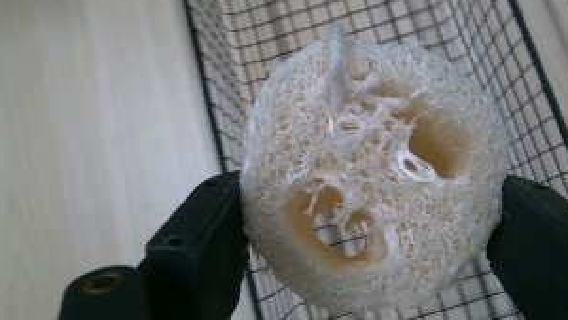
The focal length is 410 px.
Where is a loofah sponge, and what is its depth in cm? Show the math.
Position in the image: (375, 142)
Edges: (343, 310), (399, 45)
Size in pixels = √((399 − 343)² + (310 − 45)²) = 271 px
Actual size ≈ 5.0 cm
Distance = focal length × actual size ÷ size in pixels = 410 × 5.0 ÷ 271 = 7.6 cm
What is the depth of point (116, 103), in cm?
28.0
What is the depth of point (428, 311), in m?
0.239
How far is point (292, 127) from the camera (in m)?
0.074
